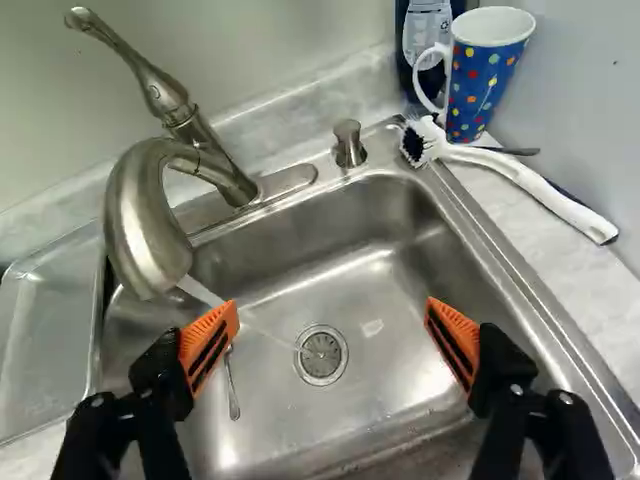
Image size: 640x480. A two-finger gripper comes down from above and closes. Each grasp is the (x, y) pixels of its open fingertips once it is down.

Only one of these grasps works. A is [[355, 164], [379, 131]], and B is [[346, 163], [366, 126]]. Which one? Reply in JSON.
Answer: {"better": "B", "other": "slips"}

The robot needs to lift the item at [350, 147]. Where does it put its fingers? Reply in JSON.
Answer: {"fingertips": [[330, 148], [368, 140]]}

